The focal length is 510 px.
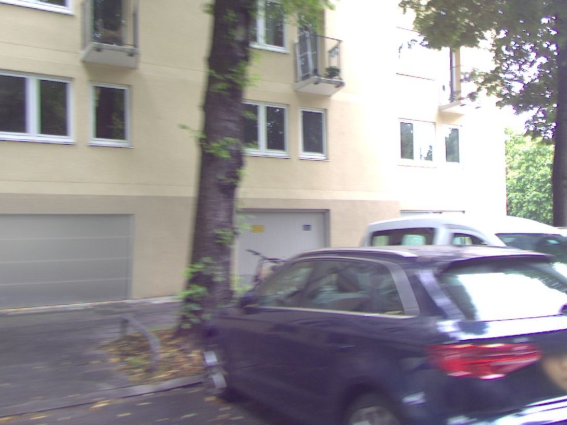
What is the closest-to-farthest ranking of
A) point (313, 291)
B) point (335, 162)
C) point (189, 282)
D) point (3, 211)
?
point (313, 291) < point (189, 282) < point (3, 211) < point (335, 162)

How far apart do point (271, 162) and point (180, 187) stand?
8.52ft

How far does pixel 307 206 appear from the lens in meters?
14.5

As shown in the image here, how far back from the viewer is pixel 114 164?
12.0 m

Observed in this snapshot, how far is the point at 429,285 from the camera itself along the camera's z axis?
281 cm

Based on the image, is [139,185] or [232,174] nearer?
[232,174]

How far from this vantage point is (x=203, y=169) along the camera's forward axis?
695 centimetres

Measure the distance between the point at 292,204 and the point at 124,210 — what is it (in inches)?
176

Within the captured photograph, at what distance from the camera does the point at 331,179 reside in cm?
1479

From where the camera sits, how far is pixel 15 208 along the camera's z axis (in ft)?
36.6

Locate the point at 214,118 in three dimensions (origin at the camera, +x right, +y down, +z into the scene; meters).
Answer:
(-0.92, -1.21, 6.94)

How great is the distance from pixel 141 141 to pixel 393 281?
10.4 metres

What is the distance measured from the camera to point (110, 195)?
11.9m

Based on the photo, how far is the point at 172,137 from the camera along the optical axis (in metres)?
12.6

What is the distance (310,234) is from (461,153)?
6.53 meters

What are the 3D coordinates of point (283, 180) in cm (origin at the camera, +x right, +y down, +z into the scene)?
(0, -83, 1405)

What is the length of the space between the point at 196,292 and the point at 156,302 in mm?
4419

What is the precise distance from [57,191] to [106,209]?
113cm

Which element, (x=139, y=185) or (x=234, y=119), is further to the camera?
(x=139, y=185)

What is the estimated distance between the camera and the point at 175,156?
12630 mm

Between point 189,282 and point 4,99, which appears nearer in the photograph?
point 189,282

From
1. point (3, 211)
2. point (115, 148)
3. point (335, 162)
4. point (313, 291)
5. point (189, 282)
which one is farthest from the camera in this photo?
point (335, 162)

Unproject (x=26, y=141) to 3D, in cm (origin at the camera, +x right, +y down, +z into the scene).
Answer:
(-547, -146, 1111)
